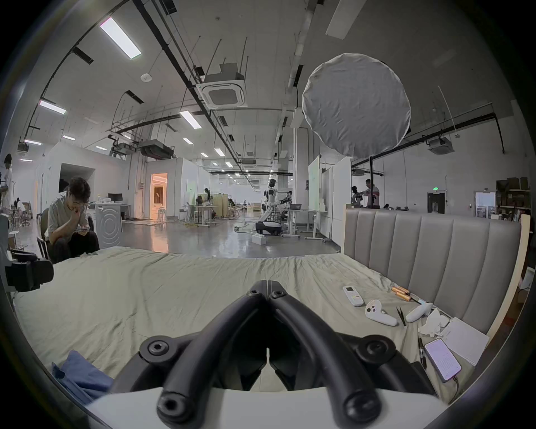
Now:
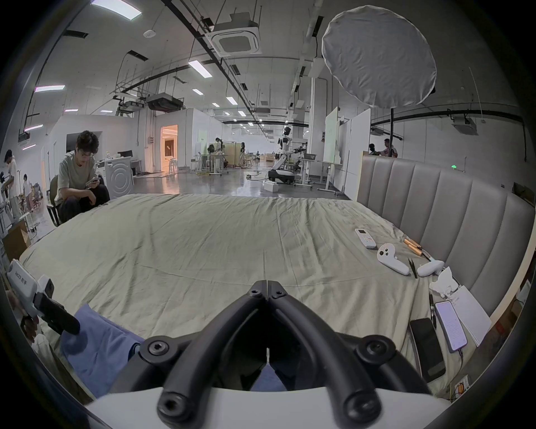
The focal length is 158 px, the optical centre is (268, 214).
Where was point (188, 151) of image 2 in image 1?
[177, 201]
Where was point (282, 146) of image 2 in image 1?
[268, 198]
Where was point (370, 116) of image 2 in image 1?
[350, 162]
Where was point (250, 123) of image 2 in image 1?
[237, 174]
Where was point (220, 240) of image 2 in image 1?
[213, 311]
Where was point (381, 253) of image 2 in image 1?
[368, 310]
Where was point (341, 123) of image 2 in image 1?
[323, 171]
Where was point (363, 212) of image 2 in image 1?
[350, 266]
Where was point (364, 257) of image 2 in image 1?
[352, 317]
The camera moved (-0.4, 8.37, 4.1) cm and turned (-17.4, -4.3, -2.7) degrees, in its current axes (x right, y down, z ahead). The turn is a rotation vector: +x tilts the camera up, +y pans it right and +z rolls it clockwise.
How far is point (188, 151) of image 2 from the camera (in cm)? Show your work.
Same point in image 1: (177, 201)
Lens distortion: too large to triangulate
Depth by eye ≈ 613.5 cm
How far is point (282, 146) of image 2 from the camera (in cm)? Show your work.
Same point in image 1: (268, 198)
Lens distortion: small
Without the rotation = (268, 198) rotated by (17.4, 4.3, 2.7) degrees = (282, 147)
Disparity in y = 147 - 146 = 1 px, too small to triangulate
Depth by eye ≈ 387.1 cm
